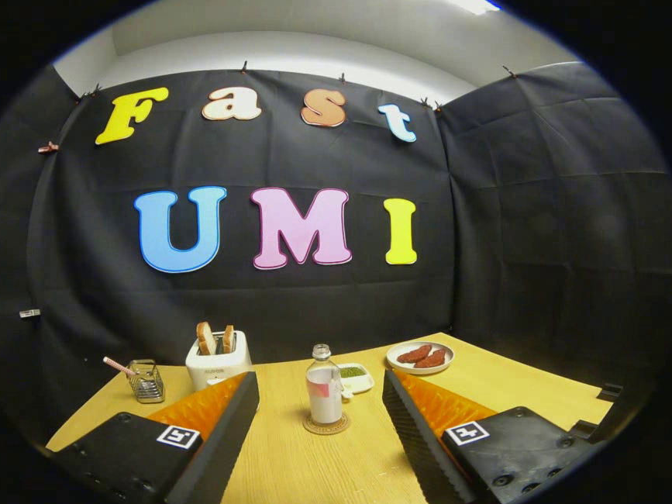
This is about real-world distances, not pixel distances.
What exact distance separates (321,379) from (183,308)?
0.545 m

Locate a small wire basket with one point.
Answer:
[146, 381]

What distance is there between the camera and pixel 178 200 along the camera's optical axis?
2.278 ft

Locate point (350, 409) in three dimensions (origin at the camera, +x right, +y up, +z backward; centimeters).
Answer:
(3.5, -37.2, -43.3)

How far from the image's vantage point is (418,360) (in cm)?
63.4

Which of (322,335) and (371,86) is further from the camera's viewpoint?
(371,86)

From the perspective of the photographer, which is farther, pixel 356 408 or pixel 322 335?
pixel 322 335

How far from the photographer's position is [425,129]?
1219 millimetres

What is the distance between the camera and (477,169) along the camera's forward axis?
3.586 ft

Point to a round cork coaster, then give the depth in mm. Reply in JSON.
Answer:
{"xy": [325, 429], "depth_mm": 357}

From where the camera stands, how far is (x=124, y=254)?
599 mm

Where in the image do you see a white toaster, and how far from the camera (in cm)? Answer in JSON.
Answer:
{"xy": [218, 361], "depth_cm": 38.3}

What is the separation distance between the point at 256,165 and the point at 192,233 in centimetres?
34.2

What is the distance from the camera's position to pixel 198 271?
702 millimetres

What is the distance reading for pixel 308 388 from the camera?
0.373 m

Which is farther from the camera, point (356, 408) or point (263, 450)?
point (356, 408)

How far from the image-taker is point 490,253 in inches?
41.03

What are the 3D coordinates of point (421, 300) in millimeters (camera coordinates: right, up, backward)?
(376, -238, -1052)

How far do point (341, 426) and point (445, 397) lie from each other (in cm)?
39.9

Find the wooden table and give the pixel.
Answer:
(301,478)

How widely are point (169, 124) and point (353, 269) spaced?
38.02 inches

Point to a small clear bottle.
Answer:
(325, 395)
